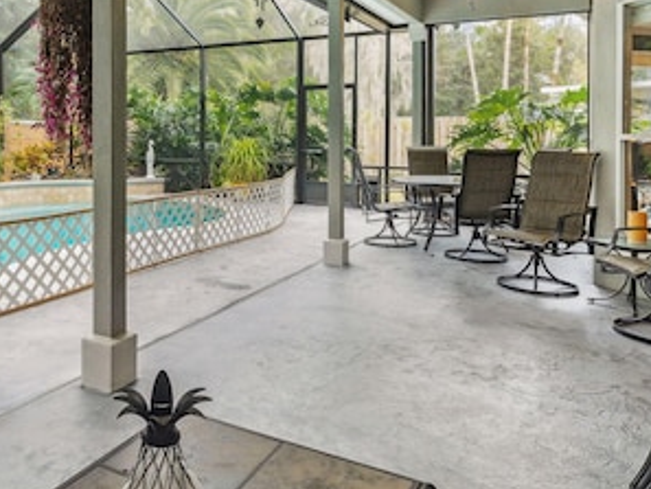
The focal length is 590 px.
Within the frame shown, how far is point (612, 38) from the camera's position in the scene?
519cm

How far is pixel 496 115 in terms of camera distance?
7451mm

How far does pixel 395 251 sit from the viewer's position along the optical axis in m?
6.76

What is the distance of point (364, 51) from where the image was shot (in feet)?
31.5

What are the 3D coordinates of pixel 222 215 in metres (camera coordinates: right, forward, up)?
(-1.21, 6.71, 0.34)

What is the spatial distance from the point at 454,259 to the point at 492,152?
115 cm

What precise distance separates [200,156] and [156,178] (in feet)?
2.90

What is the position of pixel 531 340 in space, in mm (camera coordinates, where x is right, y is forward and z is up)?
(1220, 4076, -554)

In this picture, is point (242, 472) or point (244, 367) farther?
point (244, 367)

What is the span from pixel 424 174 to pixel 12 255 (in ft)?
17.5

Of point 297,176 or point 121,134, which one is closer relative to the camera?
point 121,134

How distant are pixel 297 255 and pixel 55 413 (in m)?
3.85

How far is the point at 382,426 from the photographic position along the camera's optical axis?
280 cm

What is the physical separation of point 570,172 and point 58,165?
809 centimetres

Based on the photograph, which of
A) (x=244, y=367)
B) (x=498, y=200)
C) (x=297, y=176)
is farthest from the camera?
(x=297, y=176)

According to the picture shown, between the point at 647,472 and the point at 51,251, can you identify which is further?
the point at 51,251

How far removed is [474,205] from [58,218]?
408cm

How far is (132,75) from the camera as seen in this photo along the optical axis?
10.5 m

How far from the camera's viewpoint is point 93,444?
2.41m

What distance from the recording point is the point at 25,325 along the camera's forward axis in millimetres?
3723

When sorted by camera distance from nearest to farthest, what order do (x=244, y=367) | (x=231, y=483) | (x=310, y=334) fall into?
(x=231, y=483) < (x=244, y=367) < (x=310, y=334)

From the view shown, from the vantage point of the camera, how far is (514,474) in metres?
2.53

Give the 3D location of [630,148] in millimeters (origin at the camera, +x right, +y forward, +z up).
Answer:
(2396, 5233, 829)
